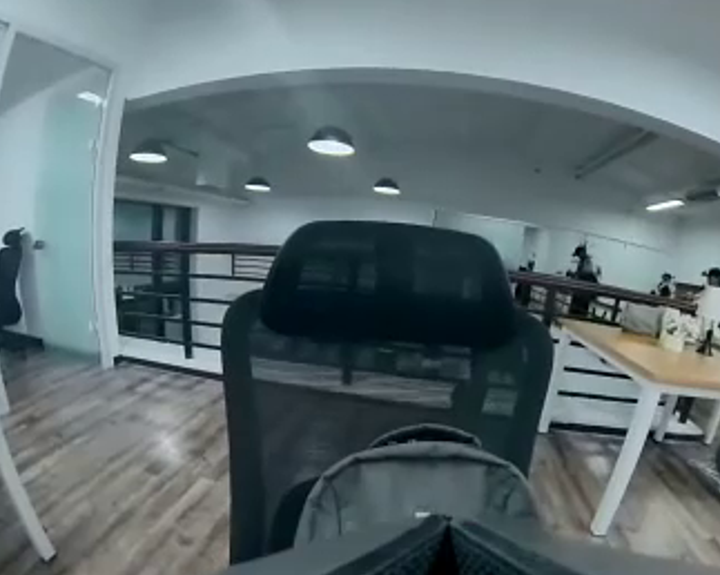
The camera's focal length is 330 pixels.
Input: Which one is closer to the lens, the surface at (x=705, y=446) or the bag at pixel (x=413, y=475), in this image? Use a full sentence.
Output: Depth-wise, of the surface at (x=705, y=446) and the bag at pixel (x=413, y=475), the nearer is the bag at pixel (x=413, y=475).
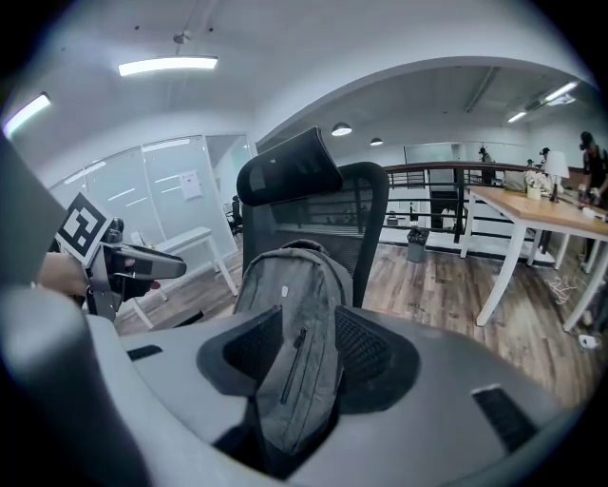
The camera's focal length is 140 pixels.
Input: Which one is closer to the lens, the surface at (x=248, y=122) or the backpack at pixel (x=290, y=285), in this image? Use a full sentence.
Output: Depth-wise, of the surface at (x=248, y=122) and the backpack at pixel (x=290, y=285), the nearer is the backpack at pixel (x=290, y=285).
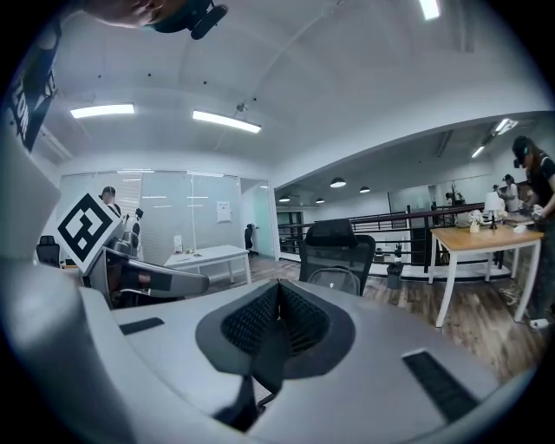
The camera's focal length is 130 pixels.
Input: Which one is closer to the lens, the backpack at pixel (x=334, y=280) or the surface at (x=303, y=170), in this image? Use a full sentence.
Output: Depth-wise, of the backpack at pixel (x=334, y=280) and the surface at (x=303, y=170), the nearer is the backpack at pixel (x=334, y=280).
